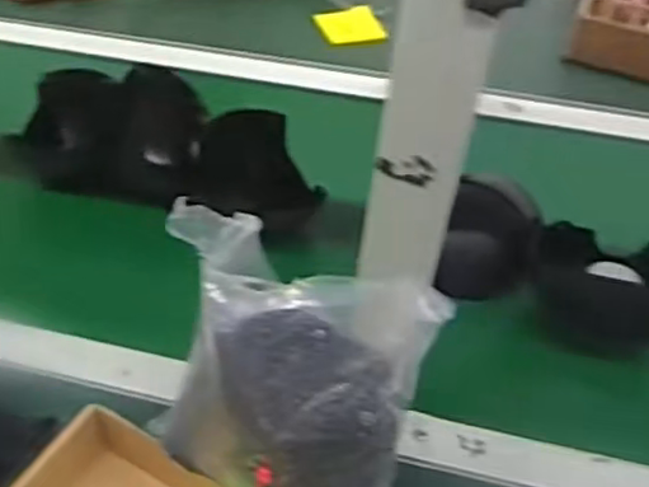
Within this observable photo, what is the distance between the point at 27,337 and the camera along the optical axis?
56.4 cm

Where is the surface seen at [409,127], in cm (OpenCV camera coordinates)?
(3.9, -5.4, 39.2)

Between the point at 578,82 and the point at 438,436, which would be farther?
the point at 578,82

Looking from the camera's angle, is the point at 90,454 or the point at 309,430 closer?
the point at 309,430

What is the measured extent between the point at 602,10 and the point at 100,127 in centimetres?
57.7

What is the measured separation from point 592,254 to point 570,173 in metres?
0.295

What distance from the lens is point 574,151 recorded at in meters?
0.946

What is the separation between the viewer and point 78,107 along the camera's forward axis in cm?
75.4

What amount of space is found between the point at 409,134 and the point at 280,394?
0.158 meters

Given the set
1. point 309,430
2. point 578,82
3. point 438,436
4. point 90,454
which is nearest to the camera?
point 309,430

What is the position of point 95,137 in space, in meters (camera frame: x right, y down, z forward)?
(-0.222, -0.101, 0.758)

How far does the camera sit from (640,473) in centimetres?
60.4

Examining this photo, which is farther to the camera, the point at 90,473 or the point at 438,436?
the point at 438,436

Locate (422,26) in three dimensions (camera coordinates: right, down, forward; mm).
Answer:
(40, -92, 354)

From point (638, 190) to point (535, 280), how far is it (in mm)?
358

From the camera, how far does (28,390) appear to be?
1.732 ft

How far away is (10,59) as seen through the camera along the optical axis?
1.363m

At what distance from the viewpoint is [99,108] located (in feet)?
2.486

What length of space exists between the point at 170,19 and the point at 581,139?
0.518 metres

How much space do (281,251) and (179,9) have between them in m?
0.441

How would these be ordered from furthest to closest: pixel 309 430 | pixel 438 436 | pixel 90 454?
pixel 438 436 → pixel 90 454 → pixel 309 430

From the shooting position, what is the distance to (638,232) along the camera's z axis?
98.8 centimetres

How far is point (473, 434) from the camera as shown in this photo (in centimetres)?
59.2
